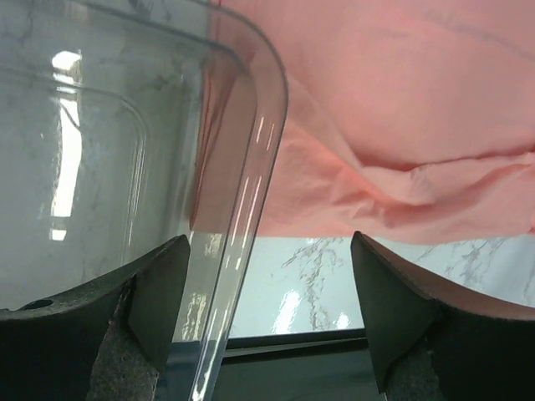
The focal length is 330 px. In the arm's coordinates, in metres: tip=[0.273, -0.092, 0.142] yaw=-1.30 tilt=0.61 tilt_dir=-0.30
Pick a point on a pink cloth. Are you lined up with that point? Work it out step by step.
Pink cloth: at (407, 146)
Going straight down, the gripper lands at: (211, 168)
Gap right in the image ≈ 0.197 m
Gap up in the image ≈ 0.002 m
Image right, in the arm's axes = (cos(yaw), sin(yaw)) = (cos(-1.30), sin(-1.30)) = (0.267, -0.964)
Image up, in the arm's axes = (-sin(yaw), cos(yaw)) = (0.964, 0.267)
Move = gap right * image right + gap up * image up = 0.197 * (0.267, -0.964) + 0.002 * (0.964, 0.267) = (0.055, -0.189) m
New position = tip + move = (0.273, -0.092) + (0.055, -0.189) = (0.328, -0.281) m
Distance to move = sqrt(0.055^2 + (-0.189)^2) = 0.197 m
Lined up (within 0.02 m)? 0.197 >= 0.02, so no
